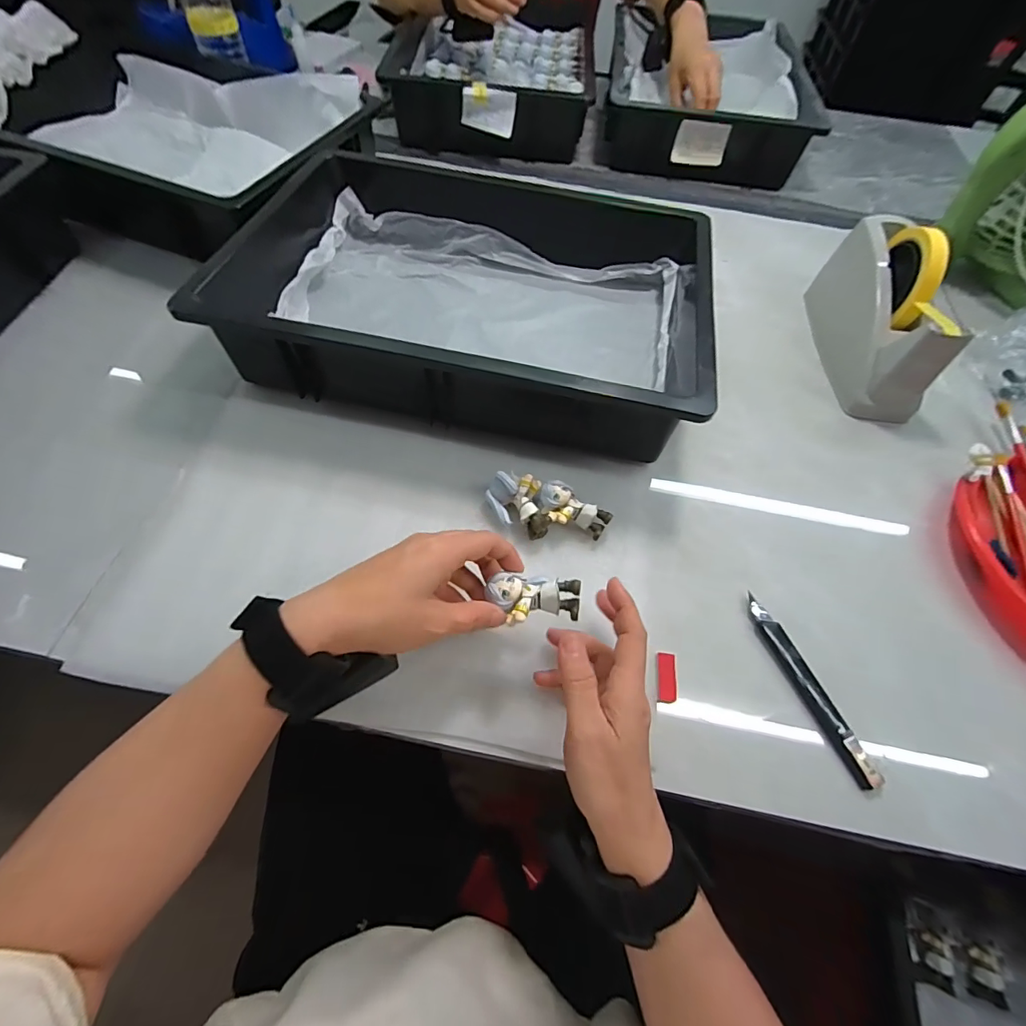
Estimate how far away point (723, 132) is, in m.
0.72
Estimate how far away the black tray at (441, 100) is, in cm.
77.4
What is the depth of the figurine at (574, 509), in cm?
39.3
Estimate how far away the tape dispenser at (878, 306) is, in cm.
49.5
